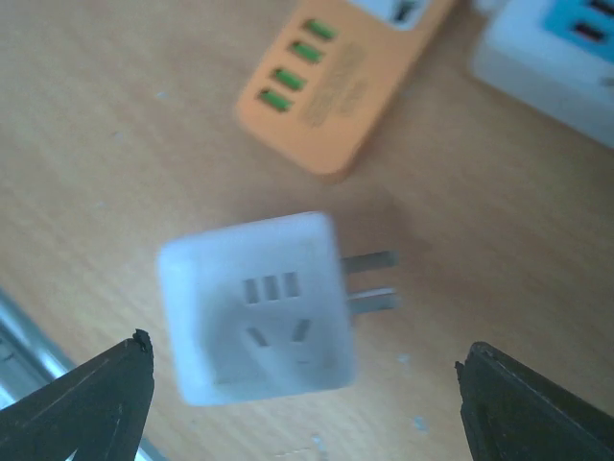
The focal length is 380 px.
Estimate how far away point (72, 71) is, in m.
0.18
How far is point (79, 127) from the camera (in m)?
0.18
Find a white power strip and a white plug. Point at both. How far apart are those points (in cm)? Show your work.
White power strip: at (563, 79), depth ≈ 13.5 cm
White plug: at (259, 306), depth ≈ 11.5 cm
Gap in the image plane ≈ 13.2 cm
Depth gap = 13.5 - 11.5 = 2.0 cm
Total distance = √(gap in the image plane² + depth gap²) = √(13.2² + 2.0²) = 13.4 cm
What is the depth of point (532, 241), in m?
0.16
